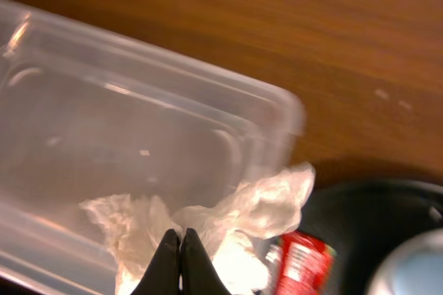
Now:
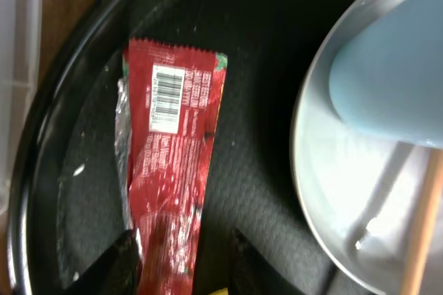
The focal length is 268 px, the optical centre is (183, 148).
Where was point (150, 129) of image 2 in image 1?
[286, 276]
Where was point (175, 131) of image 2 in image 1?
[298, 280]
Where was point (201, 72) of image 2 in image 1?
[318, 252]
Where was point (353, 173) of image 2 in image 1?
out of view
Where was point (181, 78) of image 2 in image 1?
[307, 253]
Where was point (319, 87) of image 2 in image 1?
[386, 278]
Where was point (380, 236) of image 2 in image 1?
out of view
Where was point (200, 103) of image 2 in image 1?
[315, 269]
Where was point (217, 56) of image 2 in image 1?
[328, 245]
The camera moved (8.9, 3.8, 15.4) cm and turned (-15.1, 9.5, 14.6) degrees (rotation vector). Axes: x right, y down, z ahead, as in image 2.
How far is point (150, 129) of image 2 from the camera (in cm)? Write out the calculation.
In image 1: (286, 276)
Lens distortion: small
With the camera's turn undone = (286, 276) rotated by (15.1, -9.5, -14.6) degrees = (249, 173)
Disparity in x = 249 - 150 = 99 px
Pixels from centre = 249 - 183 = 66 px
Depth = (focal length * move right - pixels from centre * move ahead) / disparity = (268 * 8.9 - 66 * 15.4) / 99 = (2385.2 - 1016.4) / 99 = 1368.8 / 99 = 13.8 cm
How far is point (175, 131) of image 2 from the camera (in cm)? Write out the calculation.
In image 1: (298, 280)
Lens distortion: small
With the camera's turn undone = (298, 280) rotated by (15.1, -9.5, -14.6) degrees = (260, 173)
Disparity in x = 260 - 175 = 85 px
Pixels from centre = 260 - 183 = 77 px
Depth = (focal length * move right - pixels from centre * move ahead) / disparity = (268 * 8.9 - 77 * 15.4) / 85 = (2385.2 - 1185.8) / 85 = 1199.4 / 85 = 14.1 cm
